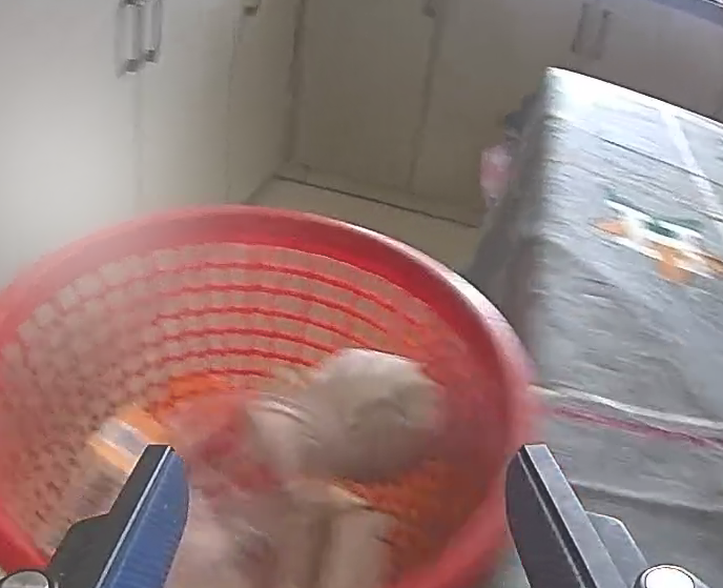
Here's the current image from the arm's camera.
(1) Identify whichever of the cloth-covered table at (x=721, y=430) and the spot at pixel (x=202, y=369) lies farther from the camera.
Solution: The spot at pixel (x=202, y=369).
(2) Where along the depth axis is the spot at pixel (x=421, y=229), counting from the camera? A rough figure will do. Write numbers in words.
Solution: One hundred seventy-one centimetres.
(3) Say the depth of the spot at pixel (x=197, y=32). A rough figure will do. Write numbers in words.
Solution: One hundred nine centimetres.
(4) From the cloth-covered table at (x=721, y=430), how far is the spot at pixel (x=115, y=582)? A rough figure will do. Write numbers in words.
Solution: Twenty-three centimetres.
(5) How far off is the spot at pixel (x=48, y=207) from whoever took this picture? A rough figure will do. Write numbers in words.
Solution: Eighty-three centimetres.
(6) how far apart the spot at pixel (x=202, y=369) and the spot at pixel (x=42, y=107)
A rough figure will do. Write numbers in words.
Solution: Sixty-two centimetres.
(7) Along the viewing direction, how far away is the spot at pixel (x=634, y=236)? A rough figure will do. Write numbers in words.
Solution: Thirty-six centimetres.
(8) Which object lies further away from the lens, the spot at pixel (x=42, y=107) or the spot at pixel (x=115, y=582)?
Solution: The spot at pixel (x=42, y=107).
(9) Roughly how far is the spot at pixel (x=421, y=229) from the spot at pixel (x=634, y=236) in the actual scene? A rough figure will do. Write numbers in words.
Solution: One hundred thirty-six centimetres.
